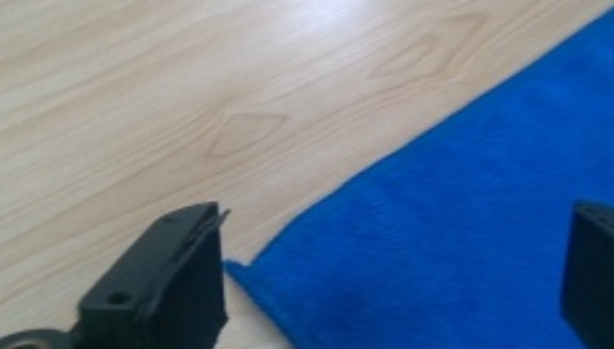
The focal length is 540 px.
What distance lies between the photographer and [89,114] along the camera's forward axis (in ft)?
0.650

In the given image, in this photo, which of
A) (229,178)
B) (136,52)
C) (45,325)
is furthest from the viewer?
(136,52)

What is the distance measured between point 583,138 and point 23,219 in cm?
18.9

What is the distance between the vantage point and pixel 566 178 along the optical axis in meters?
0.173

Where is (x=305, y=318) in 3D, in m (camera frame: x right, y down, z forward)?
(0.000, 0.041, 0.151)

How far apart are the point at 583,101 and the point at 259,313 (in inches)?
5.47

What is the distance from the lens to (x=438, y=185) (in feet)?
0.567

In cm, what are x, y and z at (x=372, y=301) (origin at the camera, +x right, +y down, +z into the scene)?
(1.9, 3.7, 15.2)

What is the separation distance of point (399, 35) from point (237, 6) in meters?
0.070

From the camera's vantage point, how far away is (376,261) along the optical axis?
159mm

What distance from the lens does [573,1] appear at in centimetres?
22.9

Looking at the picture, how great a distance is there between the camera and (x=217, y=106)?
19.9cm

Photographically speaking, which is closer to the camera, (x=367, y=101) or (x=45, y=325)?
(x=45, y=325)

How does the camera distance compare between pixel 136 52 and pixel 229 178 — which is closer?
pixel 229 178

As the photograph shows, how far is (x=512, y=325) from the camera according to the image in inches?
5.75

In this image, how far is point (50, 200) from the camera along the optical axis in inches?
6.98

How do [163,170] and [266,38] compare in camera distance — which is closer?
[163,170]

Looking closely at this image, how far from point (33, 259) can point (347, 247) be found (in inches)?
3.76

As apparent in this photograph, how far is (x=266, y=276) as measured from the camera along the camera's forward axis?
0.158 m

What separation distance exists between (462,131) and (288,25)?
0.086 m

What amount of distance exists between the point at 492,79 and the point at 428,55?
27mm

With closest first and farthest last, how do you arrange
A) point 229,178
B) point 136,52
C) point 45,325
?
point 45,325
point 229,178
point 136,52

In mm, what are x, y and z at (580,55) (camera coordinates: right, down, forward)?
(108, -47, 206)
